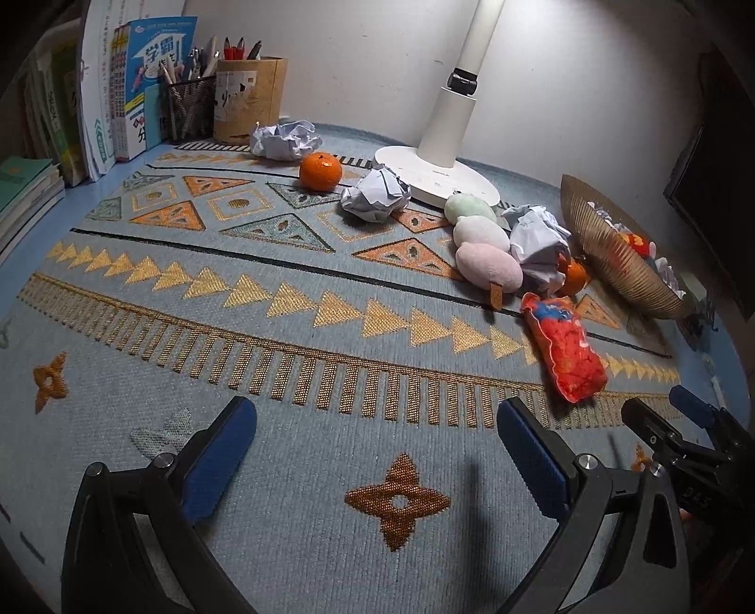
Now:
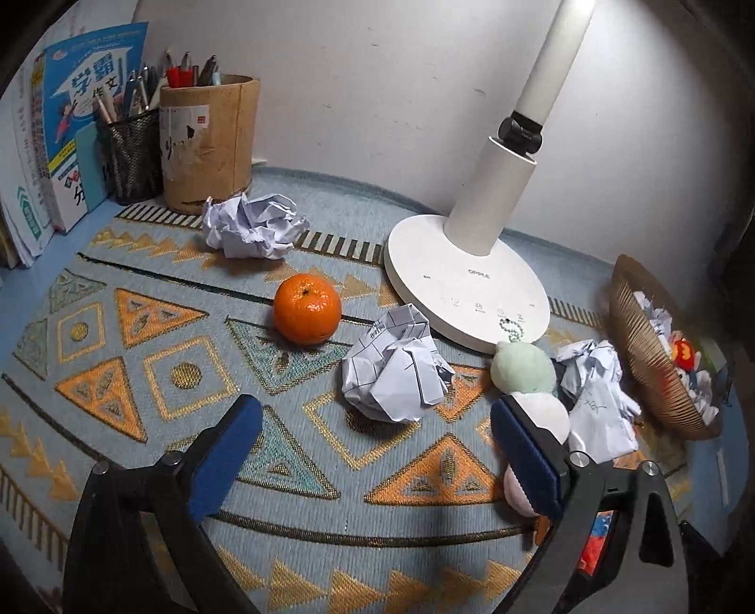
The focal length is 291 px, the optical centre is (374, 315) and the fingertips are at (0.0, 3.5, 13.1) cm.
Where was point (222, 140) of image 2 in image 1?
[263, 95]
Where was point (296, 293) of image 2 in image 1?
[314, 158]
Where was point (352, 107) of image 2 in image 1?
[351, 77]
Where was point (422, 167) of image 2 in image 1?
[401, 117]
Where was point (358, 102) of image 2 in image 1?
[355, 74]
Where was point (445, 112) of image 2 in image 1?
[415, 78]
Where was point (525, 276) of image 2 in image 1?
[480, 181]
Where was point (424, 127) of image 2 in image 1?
[401, 89]
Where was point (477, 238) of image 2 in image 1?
[439, 156]
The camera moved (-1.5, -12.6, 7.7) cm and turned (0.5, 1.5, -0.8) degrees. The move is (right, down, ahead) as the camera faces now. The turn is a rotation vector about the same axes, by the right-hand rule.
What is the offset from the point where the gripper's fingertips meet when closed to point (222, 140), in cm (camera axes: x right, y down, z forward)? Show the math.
In image 1: (263, 95)
Lens distortion: too large to triangulate
Depth by eye ≈ 17.8 cm
Right of the camera ≈ -12.1 cm
Down from the camera ≈ -13.9 cm
Offset = (right, down, depth) − fingertips = (-12.1, -13.9, 17.8) − (0.0, 3.5, 13.1) = (-12.1, -17.4, 4.7) cm
Between the fingers? no
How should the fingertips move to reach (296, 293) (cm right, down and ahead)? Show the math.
In image 1: (314, 158)
Lens distortion: too large to triangulate
Depth by eye ≈ 14.7 cm
Right of the camera = (x − centre x) × depth / focal length = (296 − 374) × 14.7 / 291 = -3.9 cm
Down from the camera = (y − centre y) × depth / focal length = (293 − 315) × 14.7 / 291 = -1.1 cm
Offset = (right, down, depth) − fingertips = (-3.9, -1.1, 14.7) − (0.0, 3.5, 13.1) = (-3.9, -4.6, 1.6) cm
Between the fingers? no
